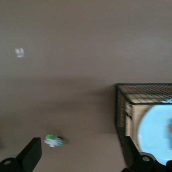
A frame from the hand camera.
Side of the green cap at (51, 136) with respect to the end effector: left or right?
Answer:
left
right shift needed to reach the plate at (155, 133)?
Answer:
yes
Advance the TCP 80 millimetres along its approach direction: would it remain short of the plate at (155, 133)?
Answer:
yes
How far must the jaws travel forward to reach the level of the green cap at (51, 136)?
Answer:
0.352 metres
